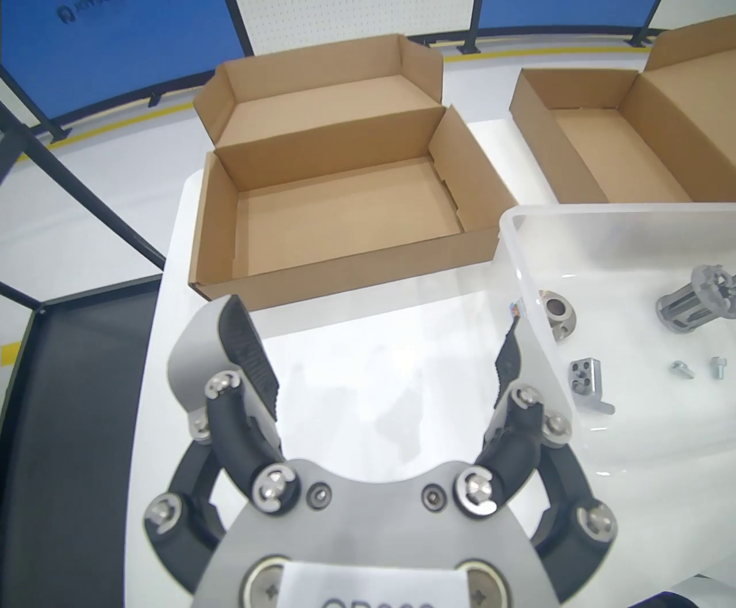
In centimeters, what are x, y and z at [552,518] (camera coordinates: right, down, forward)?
(5.1, 5.8, 7.0)

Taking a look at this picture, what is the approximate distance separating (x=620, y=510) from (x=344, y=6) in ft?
6.751

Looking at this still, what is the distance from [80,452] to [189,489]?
0.583 metres

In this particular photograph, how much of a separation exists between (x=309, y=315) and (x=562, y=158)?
36.2 cm

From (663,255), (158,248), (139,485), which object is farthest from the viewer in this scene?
(158,248)

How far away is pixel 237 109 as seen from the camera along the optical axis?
42.8 cm

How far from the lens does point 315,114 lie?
14.77 inches

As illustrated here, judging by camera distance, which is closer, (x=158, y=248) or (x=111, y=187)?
(x=158, y=248)

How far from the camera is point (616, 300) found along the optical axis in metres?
0.286

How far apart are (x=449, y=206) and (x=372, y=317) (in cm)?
18.4

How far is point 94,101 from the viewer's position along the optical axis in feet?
4.474

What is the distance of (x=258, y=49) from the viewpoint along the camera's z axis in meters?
1.376

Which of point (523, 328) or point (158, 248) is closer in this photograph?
point (523, 328)

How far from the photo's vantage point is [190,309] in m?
0.306

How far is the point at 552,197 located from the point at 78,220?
1.699 meters

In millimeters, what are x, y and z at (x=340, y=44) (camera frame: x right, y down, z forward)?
(-41, -437, 436)

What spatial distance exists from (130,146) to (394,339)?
1.831 meters

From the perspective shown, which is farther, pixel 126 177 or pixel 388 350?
pixel 126 177

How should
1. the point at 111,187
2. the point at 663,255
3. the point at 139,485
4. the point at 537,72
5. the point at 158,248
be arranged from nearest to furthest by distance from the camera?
the point at 139,485
the point at 663,255
the point at 537,72
the point at 158,248
the point at 111,187

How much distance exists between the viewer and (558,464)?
7.6 centimetres

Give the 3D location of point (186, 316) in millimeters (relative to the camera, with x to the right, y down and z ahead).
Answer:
(-200, 12, 302)

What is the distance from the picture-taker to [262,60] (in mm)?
428

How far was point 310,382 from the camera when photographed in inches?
10.47
